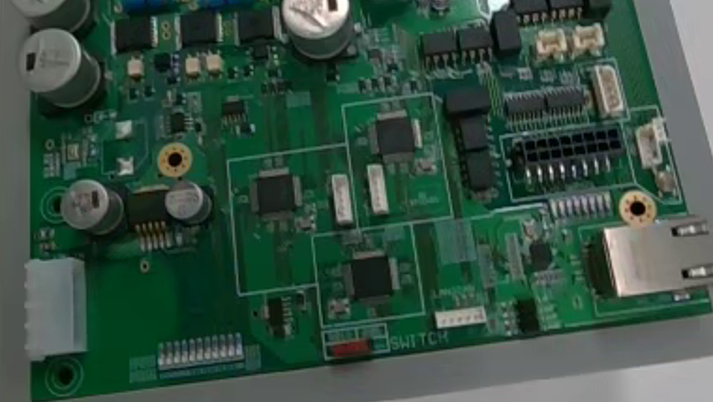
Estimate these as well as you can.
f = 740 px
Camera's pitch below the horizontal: 77 deg
